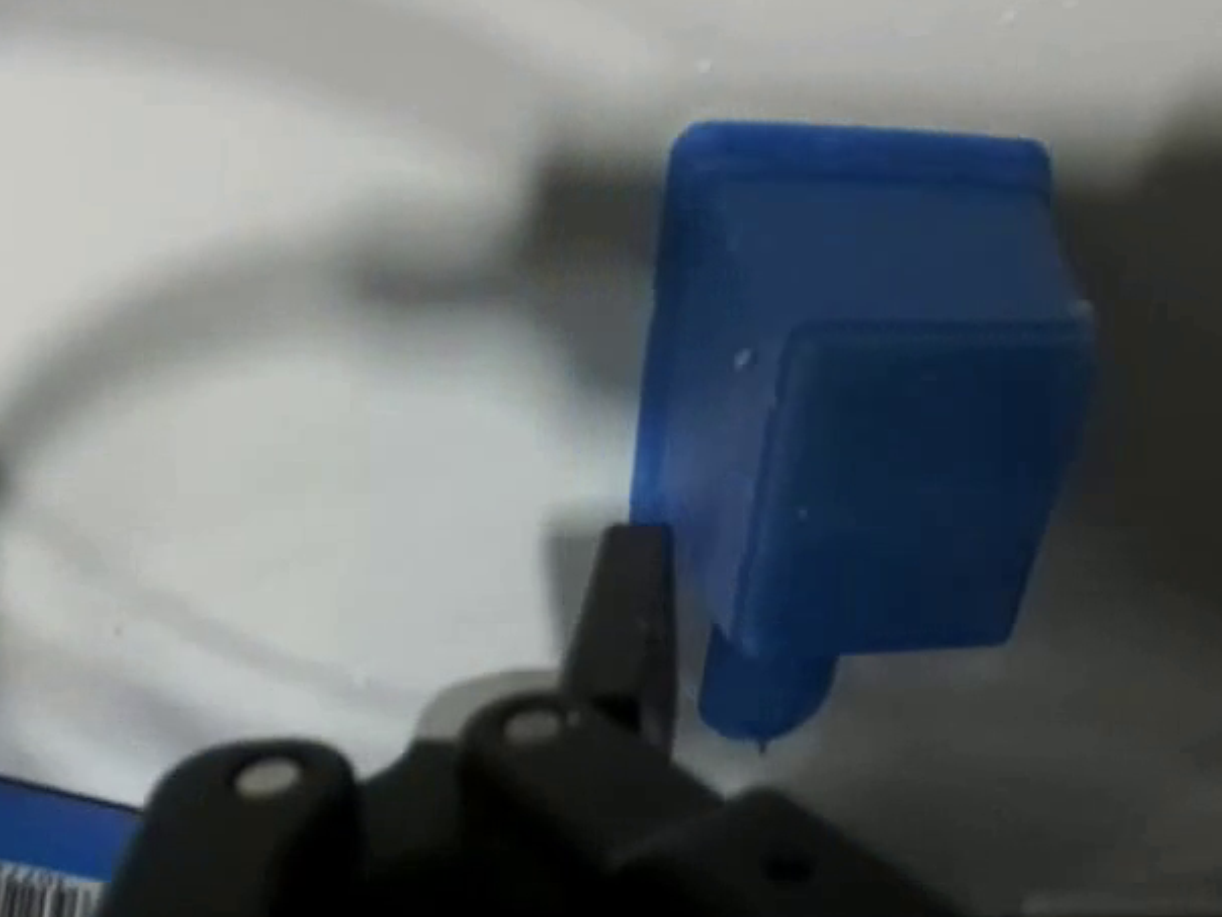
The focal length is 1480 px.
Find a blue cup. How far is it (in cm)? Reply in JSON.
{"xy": [887, 434], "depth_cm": 19.0}
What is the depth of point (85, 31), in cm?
19.0
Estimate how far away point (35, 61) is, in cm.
19.0
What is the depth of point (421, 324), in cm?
22.5
